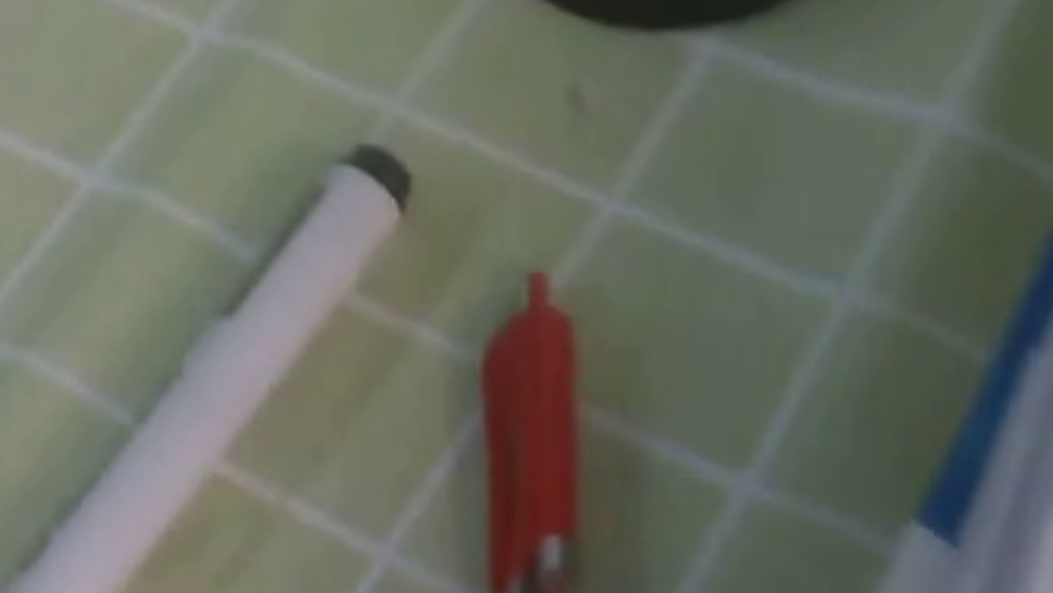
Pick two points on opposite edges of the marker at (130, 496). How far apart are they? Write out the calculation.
True span ≈ 1.4 cm
Edge pixels: (104, 475), (168, 526)
Span in pixels = √((168 - 104)² + (526 - 475)²) = 82 px
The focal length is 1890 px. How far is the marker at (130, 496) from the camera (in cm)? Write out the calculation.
Depth = focal length × true span / span in pixels = 1890 × 1.4 / 82 = 32.3 cm
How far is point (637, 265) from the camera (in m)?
0.34
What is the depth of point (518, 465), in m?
0.32
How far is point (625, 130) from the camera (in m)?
0.36
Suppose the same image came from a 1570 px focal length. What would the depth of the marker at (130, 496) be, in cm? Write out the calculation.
Depth = focal length × true span / span in pixels = 1570 × 1.4 / 82 = 26.8 cm
